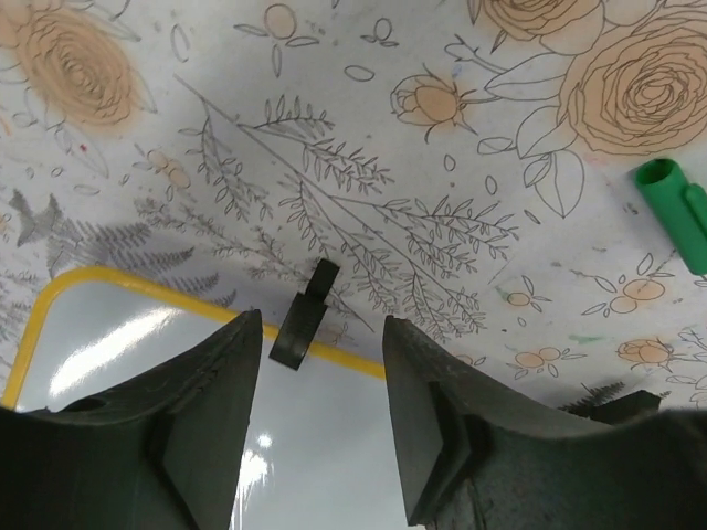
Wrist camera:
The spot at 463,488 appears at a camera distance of 2.7 inches.
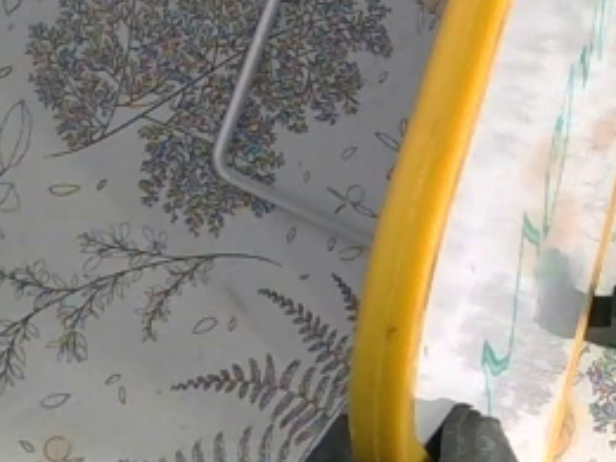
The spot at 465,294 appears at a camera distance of 5.8 inches.
